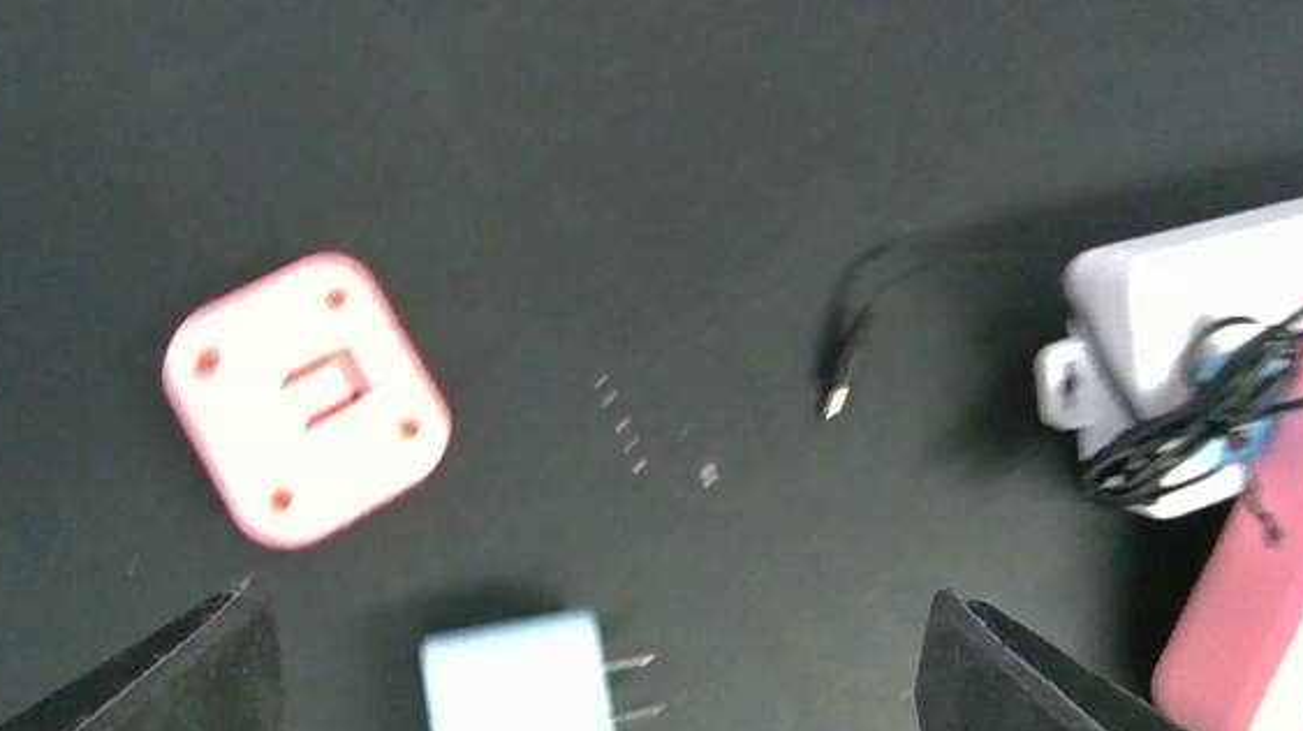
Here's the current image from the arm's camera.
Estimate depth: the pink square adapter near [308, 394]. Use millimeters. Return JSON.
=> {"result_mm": 232}
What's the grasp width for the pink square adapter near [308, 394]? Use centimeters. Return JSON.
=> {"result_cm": 6.0}
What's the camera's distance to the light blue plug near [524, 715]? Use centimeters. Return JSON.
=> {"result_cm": 21.3}
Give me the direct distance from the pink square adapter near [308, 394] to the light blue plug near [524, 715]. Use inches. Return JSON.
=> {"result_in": 3.8}
